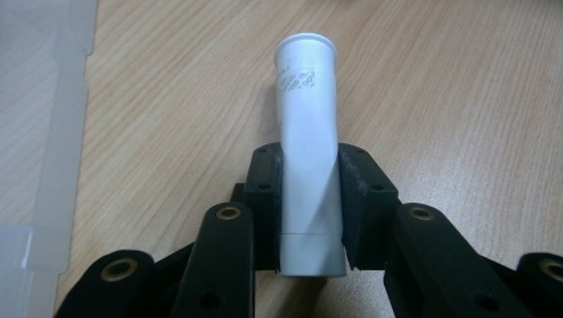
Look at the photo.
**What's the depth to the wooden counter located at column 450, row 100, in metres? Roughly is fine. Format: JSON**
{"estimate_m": 0.14}

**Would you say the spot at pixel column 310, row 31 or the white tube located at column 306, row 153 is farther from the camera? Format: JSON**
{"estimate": "spot at pixel column 310, row 31"}

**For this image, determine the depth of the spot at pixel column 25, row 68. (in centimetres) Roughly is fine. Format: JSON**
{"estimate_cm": 14}

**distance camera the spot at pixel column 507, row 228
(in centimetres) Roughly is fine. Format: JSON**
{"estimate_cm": 11}

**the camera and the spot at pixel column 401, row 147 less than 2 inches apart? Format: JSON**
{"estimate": false}

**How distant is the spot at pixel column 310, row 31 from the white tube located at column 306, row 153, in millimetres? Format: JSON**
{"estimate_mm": 92}

